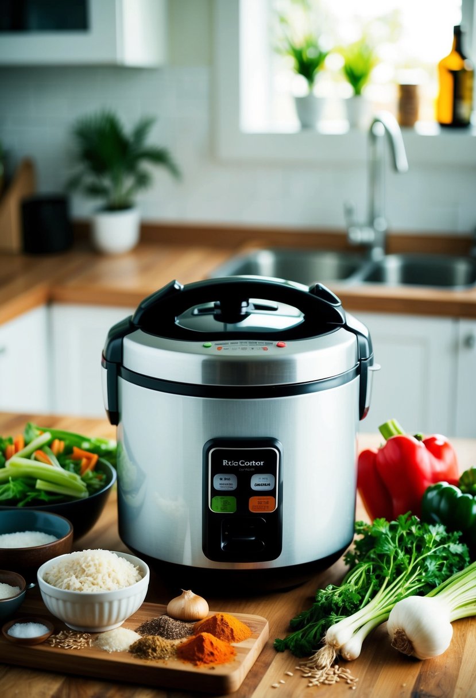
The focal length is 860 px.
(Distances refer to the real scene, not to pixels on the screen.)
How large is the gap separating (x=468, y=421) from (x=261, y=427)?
1.60 meters

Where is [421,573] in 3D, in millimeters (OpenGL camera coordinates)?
(209, -256, -981)

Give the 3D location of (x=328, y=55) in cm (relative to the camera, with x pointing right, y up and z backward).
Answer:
(32, 102, -298)

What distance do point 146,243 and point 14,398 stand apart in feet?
3.04

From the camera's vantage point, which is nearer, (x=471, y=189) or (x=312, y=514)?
(x=312, y=514)

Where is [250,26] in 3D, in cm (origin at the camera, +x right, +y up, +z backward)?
(4, 111, -296)

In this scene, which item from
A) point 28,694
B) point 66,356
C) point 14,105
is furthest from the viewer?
point 14,105

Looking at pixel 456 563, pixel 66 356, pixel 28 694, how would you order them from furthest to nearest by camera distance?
pixel 66 356 > pixel 456 563 > pixel 28 694

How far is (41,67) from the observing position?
3.12 m

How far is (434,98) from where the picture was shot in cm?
296

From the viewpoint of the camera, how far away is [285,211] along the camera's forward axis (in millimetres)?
3041

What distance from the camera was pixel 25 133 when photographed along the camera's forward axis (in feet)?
10.5

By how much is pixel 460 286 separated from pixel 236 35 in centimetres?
112

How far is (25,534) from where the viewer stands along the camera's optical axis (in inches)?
40.0

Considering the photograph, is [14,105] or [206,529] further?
[14,105]

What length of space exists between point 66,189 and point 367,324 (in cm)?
132

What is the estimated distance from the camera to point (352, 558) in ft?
3.38

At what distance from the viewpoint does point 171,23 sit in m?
2.96

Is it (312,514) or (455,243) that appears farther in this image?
(455,243)

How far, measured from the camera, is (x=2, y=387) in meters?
2.39

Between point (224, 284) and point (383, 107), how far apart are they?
2259 mm

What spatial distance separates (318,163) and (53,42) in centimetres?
95

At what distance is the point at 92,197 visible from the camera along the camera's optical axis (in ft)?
10.1
